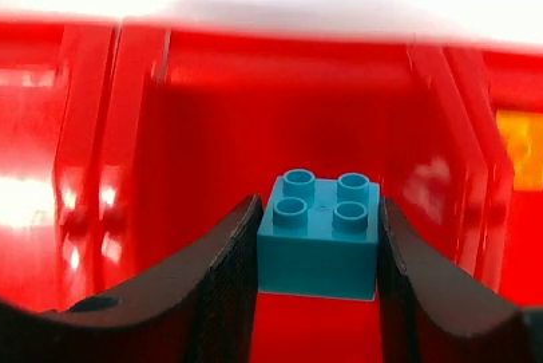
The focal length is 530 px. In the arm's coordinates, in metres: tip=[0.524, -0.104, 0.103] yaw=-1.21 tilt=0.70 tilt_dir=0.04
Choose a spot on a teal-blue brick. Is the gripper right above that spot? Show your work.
Teal-blue brick: pixel (317, 243)
Going straight down, the gripper lands at: (319, 204)
Gap right in the image ≈ -0.006 m
Gap up in the image ≈ -0.001 m
Image right, in the arm's axes = (cos(yaw), sin(yaw)) = (cos(-1.21), sin(-1.21)) = (0.353, -0.936)
Image up, in the arm's axes = (-sin(yaw), cos(yaw)) = (0.936, 0.353)
Move = gap right * image right + gap up * image up = -0.006 * (0.353, -0.936) + (-0.001) * (0.936, 0.353) = (-0.003, 0.005) m
New position = tip + move = (0.524, -0.104) + (-0.003, 0.005) = (0.521, -0.099) m
Length of the move = sqrt((-0.003)^2 + 0.005^2) = 0.006 m
Lined up (within 0.02 m)? 0.006 < 0.02, so yes
